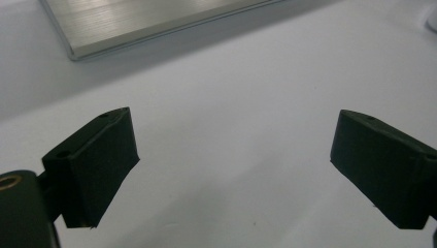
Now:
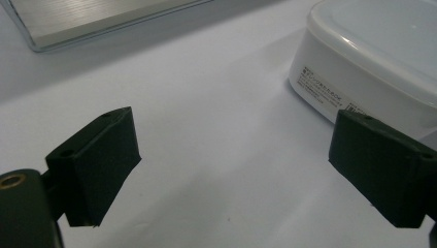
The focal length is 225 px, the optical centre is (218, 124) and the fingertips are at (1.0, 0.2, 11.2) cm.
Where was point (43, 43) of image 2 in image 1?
[81, 53]
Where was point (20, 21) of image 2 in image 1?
[62, 33]
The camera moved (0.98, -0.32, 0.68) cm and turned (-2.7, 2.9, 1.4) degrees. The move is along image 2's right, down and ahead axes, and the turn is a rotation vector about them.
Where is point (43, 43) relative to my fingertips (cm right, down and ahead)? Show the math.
Same point in image 1: (81, 53)
Lens distortion: small
With the camera's turn undone = (81, 53) rotated by (2.7, -2.9, -1.4) degrees = (61, 42)
Parallax in x = 61 − 43 = 18 px
Pixels from centre = 61 − 218 = -157 px
Depth = (focal length × move right − pixels from centre × move ahead) / parallax = (225 × 0.98 − (-157) × 0.68) / 18 = (220.5 − (-106.76)) / 18 = 327.26 / 18 = 18.2 cm
Right of the camera ≈ -14.3 cm
Down from the camera ≈ -6.6 cm
From the fingertips = (right, down, depth) − fingertips = (-14.3, -6.6, 18.2) − (1.0, 0.2, 11.2) = (-15.3, -6.8, 7.0) cm
Between the fingers? no
